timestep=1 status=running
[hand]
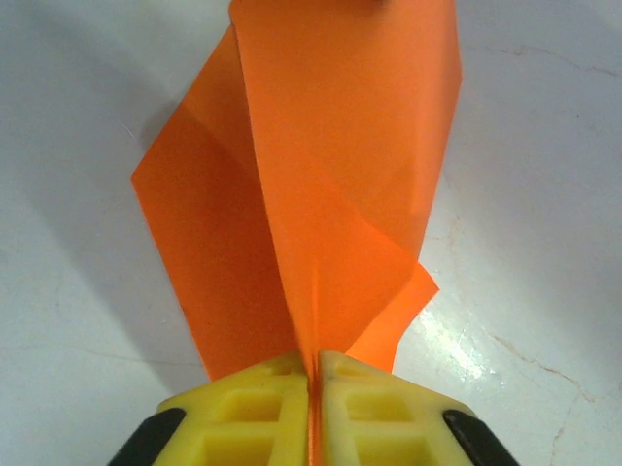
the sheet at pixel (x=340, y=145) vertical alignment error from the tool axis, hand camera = Up: 3.7 cm
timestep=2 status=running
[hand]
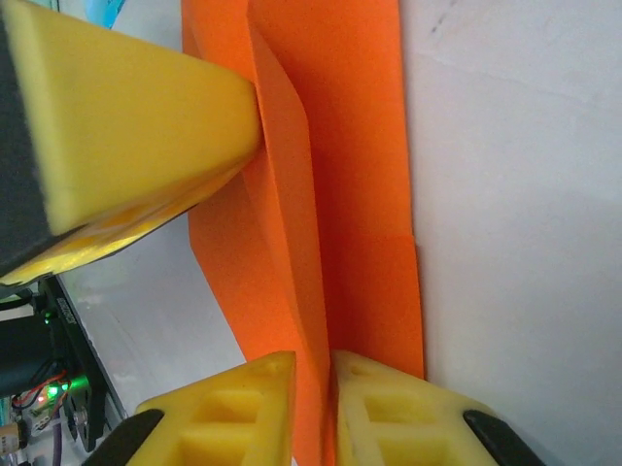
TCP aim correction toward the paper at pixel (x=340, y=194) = Right: 0.6 cm and up: 4.0 cm
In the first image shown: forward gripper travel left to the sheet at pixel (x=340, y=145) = 7.4 cm
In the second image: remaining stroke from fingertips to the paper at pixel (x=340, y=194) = 1.6 cm
